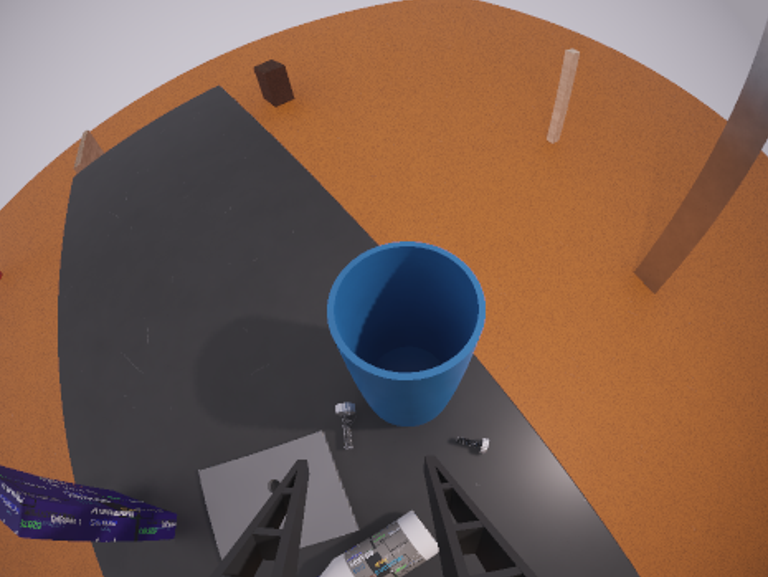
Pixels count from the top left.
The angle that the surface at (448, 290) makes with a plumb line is 0 deg.
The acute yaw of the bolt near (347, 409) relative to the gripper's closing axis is 86 deg.
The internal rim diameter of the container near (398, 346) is 86mm.
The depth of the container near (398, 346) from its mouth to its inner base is 153mm.
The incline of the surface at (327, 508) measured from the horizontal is 0 deg.
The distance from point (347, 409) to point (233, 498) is 145mm.
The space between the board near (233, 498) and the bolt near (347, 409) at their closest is 15mm.
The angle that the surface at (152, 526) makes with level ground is 90 deg.
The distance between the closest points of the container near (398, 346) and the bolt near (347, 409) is 12mm.
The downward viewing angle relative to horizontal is 57 deg.
